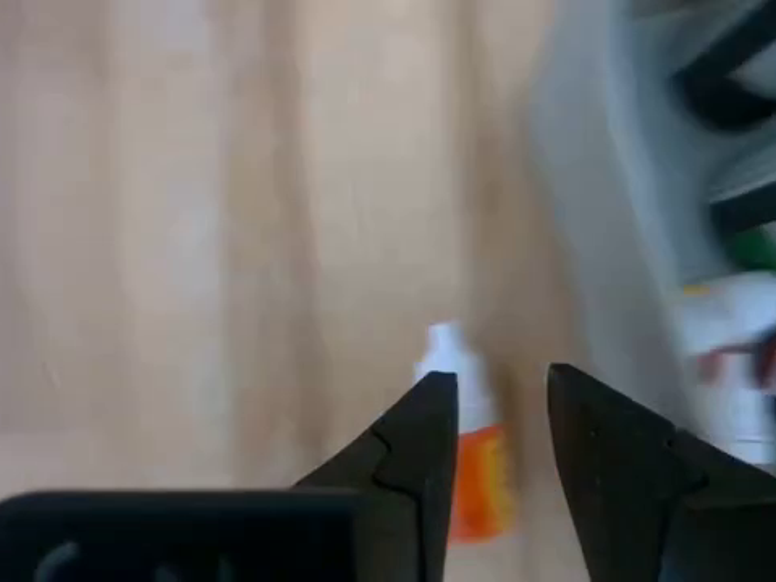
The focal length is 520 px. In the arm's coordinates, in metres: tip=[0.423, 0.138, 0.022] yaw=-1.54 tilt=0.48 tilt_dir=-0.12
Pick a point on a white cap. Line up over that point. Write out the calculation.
White cap: at (448, 356)
Where the gripper would land: (487, 376)
Error right in the image ~ -0.010 m
Error up in the image ~ 0.005 m
Image right, in the arm's axes = (cos(yaw), sin(yaw)) = (cos(-1.54), sin(-1.54)) = (0.031, -1.000)
Image up, in the arm's axes = (-sin(yaw), cos(yaw)) = (1.000, 0.031)
Move = error right * image right + error up * image up = -0.010 * (0.031, -1.000) + 0.005 * (1.000, 0.031) = (0.005, 0.010) m
Target = tip + move = (0.423, 0.138) + (0.005, 0.010) = (0.428, 0.148) m
Distance to move = sqrt(0.005**2 + 0.010**2) = 0.011 m
Already lined up (within 0.02 m)? 0.011 < 0.02, so yes
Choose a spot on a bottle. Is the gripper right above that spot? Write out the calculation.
Bottle: at (485, 503)
Where the gripper would land: (487, 376)
Error right in the image ~ -0.001 m
Error up in the image ~ -0.031 m
Image right, in the arm's axes = (cos(yaw), sin(yaw)) = (cos(-1.54), sin(-1.54)) = (0.031, -1.000)
Image up, in the arm's axes = (-sin(yaw), cos(yaw)) = (1.000, 0.031)
Move = error right * image right + error up * image up = -0.001 * (0.031, -1.000) + (-0.031) * (1.000, 0.031) = (-0.031, 0.000) m
Target = tip + move = (0.423, 0.138) + (-0.031, 0.000) = (0.392, 0.138) m
Distance to move = sqrt((-0.031)**2 + 0.000**2) = 0.031 m
Lined up (within 0.02 m)? 0.031 >= 0.02, so no
